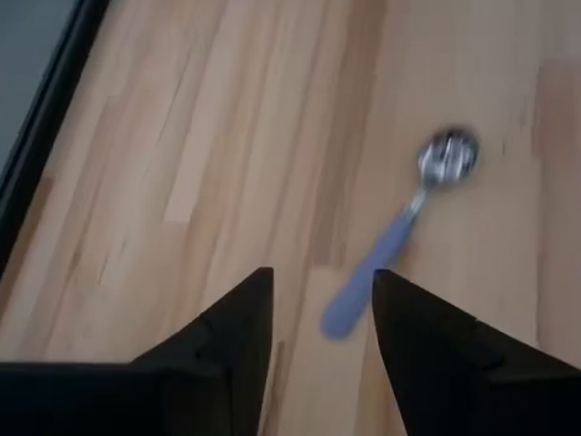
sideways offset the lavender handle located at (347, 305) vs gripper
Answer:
Right 0.9 inches.
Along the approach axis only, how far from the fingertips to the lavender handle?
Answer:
4.7 inches.
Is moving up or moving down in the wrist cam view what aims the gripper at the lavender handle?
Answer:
Down.
